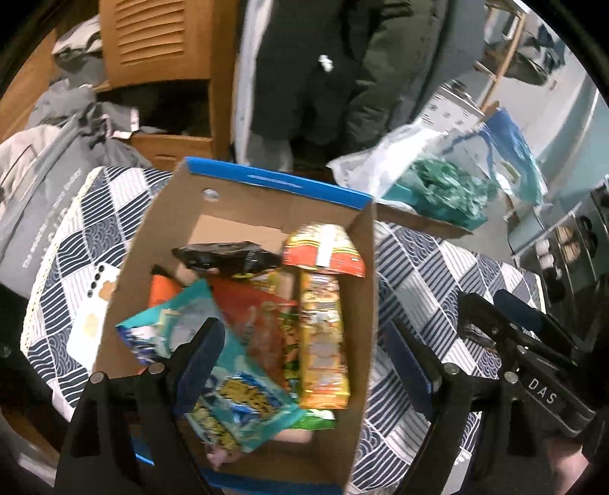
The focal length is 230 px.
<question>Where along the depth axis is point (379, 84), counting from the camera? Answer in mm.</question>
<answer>around 330 mm</answer>
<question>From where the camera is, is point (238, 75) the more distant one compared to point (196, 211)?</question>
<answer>yes</answer>
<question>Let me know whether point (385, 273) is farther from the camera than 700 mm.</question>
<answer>no</answer>
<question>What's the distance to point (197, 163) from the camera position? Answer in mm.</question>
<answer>around 236 mm</answer>
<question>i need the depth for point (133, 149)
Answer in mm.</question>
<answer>around 604 mm</answer>
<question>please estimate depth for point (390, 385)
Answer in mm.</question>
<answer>around 254 mm</answer>
